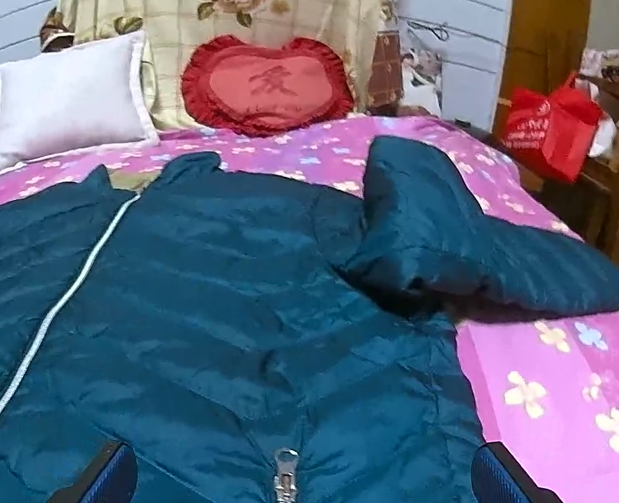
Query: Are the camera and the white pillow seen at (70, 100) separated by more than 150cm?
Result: Nope
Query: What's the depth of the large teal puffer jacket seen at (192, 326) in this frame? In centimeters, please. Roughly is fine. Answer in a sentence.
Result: The large teal puffer jacket seen at (192, 326) has a depth from the camera of 25cm.
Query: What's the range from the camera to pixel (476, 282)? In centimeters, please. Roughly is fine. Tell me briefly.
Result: From the lens, pixel (476, 282) is about 27cm away.
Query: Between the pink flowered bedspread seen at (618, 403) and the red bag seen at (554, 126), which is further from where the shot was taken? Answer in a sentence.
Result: Between the red bag seen at (554, 126) and the pink flowered bedspread seen at (618, 403), the greater distance from the camera belongs to the red bag.
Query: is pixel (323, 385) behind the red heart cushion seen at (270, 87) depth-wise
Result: Nope
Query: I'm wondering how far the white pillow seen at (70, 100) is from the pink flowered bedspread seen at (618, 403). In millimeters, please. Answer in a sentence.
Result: The segment joining the pink flowered bedspread seen at (618, 403) and the white pillow seen at (70, 100) has a length of 1062mm.
